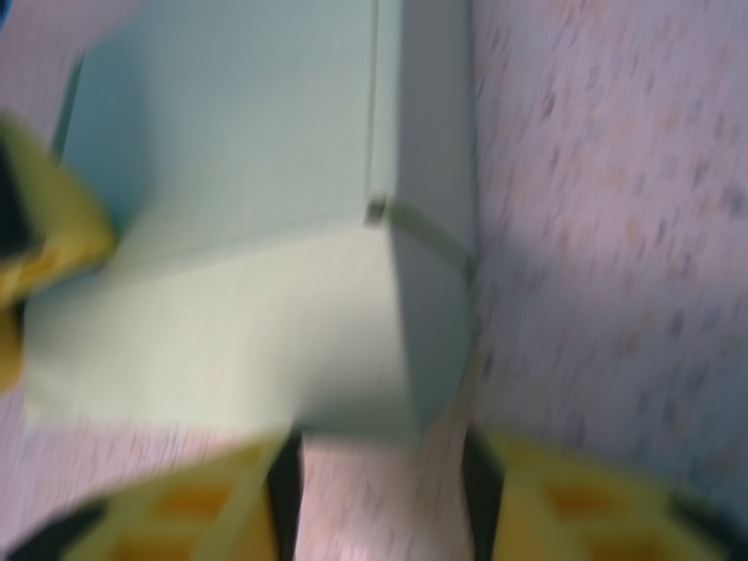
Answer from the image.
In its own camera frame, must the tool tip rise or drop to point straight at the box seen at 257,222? Up.
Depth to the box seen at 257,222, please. 97 millimetres.
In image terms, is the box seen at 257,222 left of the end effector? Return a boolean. True
